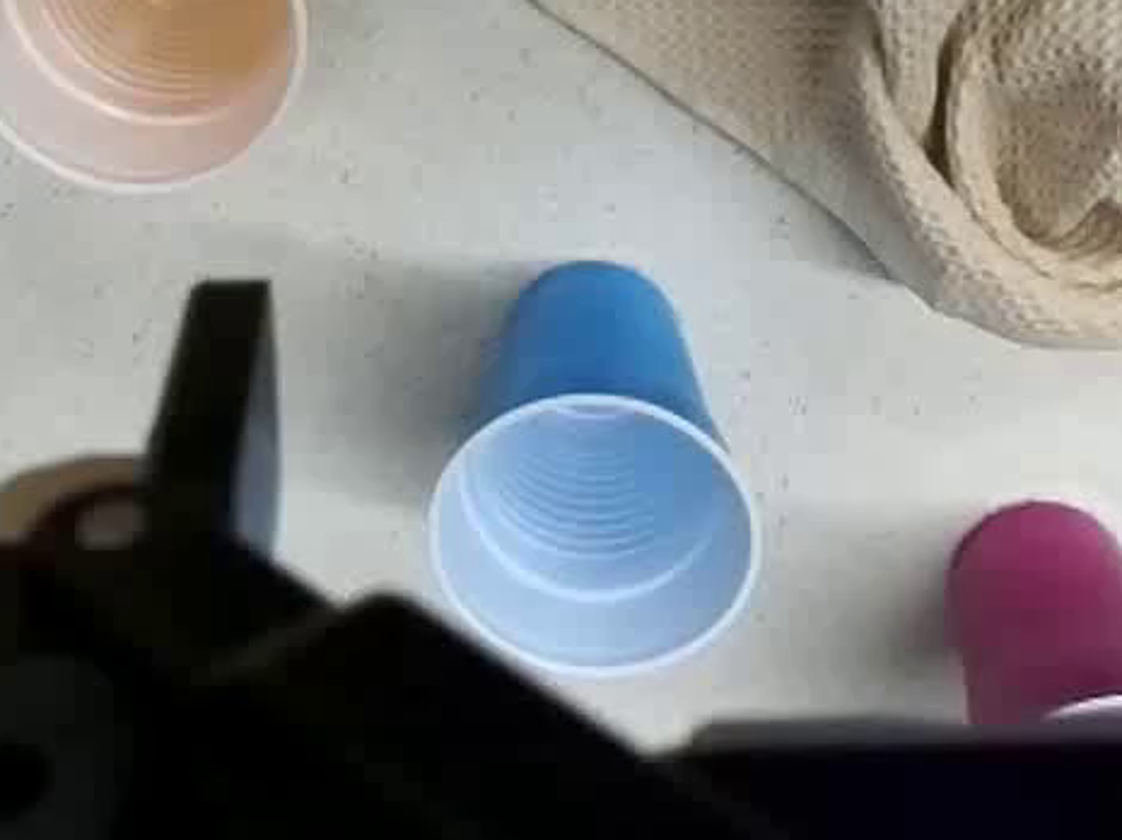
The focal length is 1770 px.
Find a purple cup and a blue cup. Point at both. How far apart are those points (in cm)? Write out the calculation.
Purple cup: at (1072, 655), depth ≈ 53.6 cm
Blue cup: at (589, 529), depth ≈ 52.1 cm
Offset in the image plane ≈ 15.3 cm
Depth offset = 53.6 − 52.1 = 1.5 cm
Total distance = √(offset in the image plane² + depth offset²) = √(15.3² + 1.5²) = 15.4 cm
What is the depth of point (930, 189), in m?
0.51
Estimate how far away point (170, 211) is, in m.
0.59
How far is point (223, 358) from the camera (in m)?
0.14
